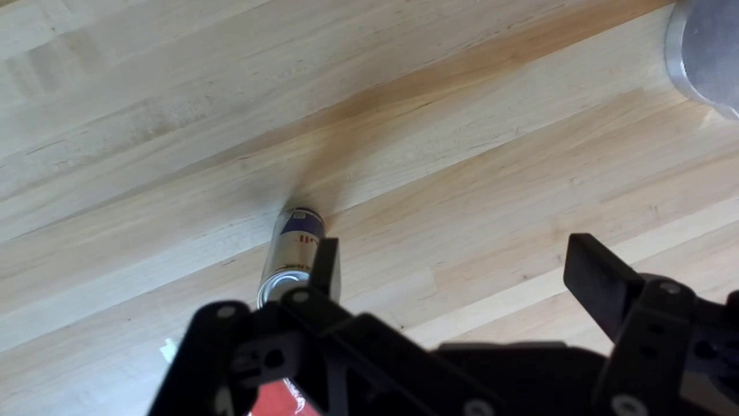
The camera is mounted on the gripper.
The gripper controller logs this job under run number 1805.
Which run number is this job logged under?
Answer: Run number 1805
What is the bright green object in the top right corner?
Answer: It's silvery grey, not green
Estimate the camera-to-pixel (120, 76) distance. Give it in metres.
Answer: 0.367 m
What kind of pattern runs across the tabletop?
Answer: Diagonal wood-grain strips
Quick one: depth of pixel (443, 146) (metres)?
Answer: 0.427 m
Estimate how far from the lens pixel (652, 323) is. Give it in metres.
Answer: 0.096 m
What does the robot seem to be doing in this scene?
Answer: It seems to be reaching over a table to handle drink cans.
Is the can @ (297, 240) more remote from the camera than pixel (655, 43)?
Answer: no
